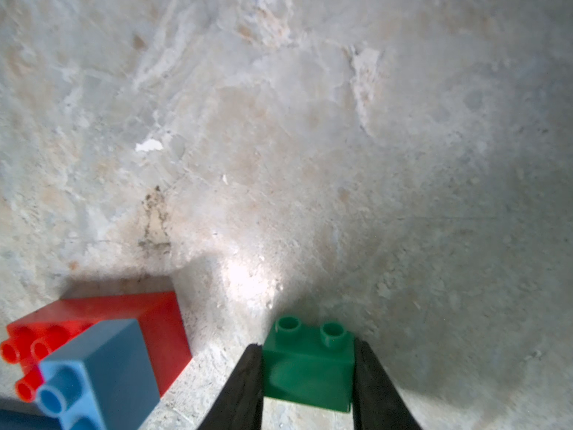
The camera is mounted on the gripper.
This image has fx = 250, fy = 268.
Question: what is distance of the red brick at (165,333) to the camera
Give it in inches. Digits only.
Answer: 3.9

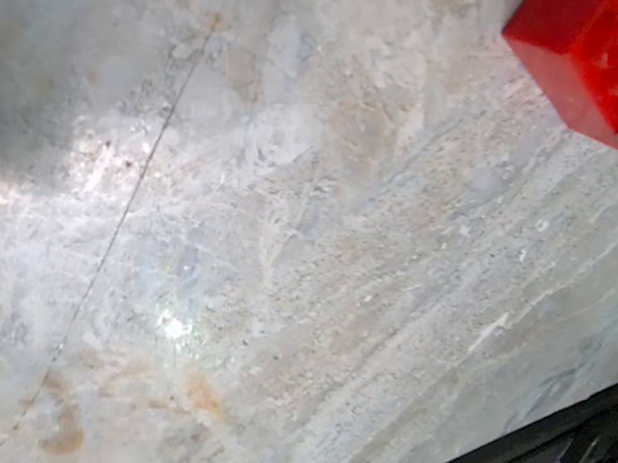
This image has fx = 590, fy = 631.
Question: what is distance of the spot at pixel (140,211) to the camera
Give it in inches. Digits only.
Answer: 5.0

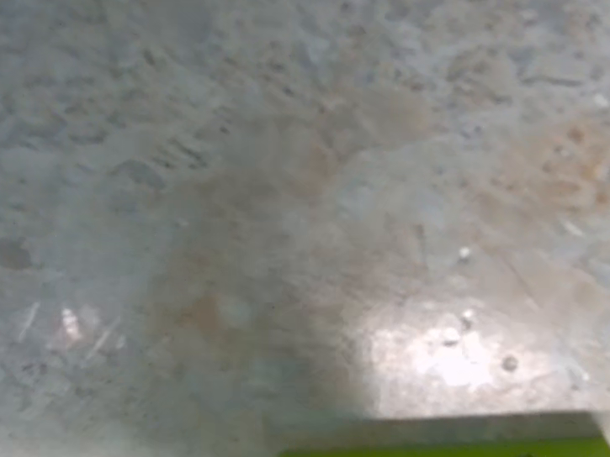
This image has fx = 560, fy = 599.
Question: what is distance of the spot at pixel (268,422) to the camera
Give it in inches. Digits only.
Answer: 3.8

